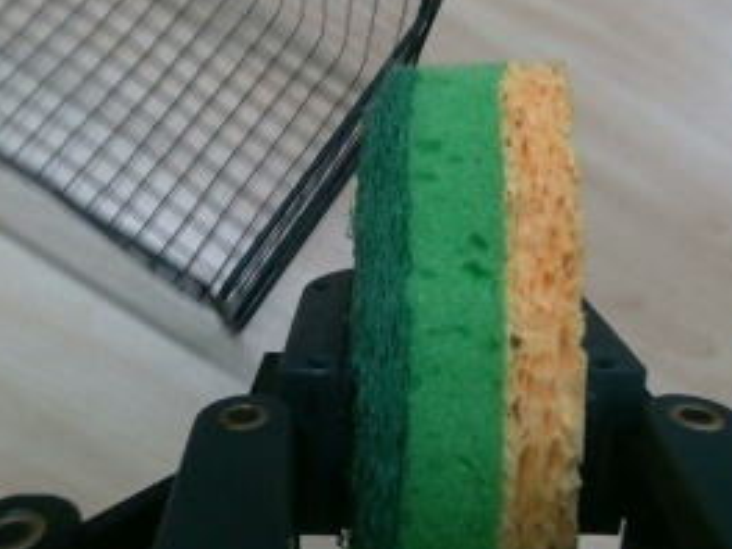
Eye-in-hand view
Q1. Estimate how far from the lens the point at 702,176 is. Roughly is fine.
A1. 12 inches

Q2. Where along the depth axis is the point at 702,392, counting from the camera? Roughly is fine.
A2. 11 inches

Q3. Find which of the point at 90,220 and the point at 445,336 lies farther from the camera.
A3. the point at 90,220

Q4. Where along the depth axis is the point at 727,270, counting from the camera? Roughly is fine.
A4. 12 inches

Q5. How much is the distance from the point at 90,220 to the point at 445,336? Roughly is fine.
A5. 9 inches

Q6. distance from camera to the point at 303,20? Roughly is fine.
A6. 12 inches

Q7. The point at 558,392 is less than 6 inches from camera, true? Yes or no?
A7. yes

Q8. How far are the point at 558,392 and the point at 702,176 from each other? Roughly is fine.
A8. 12 inches

